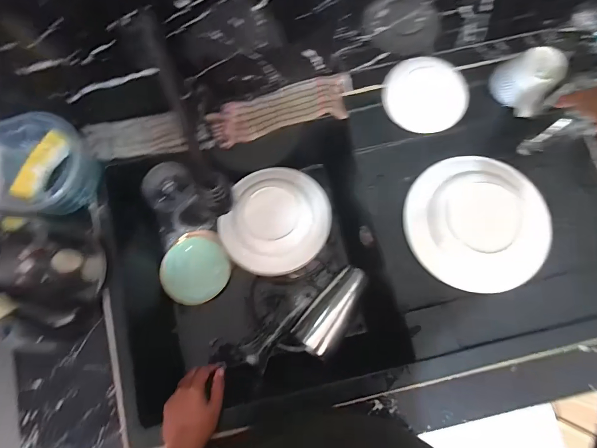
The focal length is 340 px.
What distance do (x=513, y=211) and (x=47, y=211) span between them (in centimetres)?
71.6

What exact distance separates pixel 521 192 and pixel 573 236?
0.10 metres

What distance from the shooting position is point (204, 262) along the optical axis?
694 millimetres

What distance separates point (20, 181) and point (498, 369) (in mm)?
739

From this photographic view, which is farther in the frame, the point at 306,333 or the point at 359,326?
the point at 359,326

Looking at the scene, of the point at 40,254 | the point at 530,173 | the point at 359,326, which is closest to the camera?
the point at 40,254

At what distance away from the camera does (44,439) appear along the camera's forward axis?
19.69 inches

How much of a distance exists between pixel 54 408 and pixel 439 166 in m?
0.74

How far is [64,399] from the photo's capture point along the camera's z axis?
513 millimetres

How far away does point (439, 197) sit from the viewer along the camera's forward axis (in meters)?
0.57

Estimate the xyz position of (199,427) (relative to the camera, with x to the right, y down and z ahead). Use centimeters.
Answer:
(-14.4, 29.4, 48.8)

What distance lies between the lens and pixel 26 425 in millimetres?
501

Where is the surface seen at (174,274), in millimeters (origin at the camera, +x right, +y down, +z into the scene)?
(-256, 103, 687)

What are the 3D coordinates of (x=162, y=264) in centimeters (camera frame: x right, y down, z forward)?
(-28.6, 8.5, 69.5)

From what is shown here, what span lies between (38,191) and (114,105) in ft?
0.93

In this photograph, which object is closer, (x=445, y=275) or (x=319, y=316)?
(x=445, y=275)

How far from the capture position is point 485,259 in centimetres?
55.2

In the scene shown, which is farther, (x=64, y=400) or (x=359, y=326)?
(x=359, y=326)

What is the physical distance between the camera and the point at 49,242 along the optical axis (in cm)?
49.0

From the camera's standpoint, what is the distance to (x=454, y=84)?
61.0 cm

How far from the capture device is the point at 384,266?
600 millimetres

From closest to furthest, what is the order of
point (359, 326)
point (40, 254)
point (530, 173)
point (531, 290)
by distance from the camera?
point (40, 254) → point (531, 290) → point (530, 173) → point (359, 326)

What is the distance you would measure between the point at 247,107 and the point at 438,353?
0.52 metres
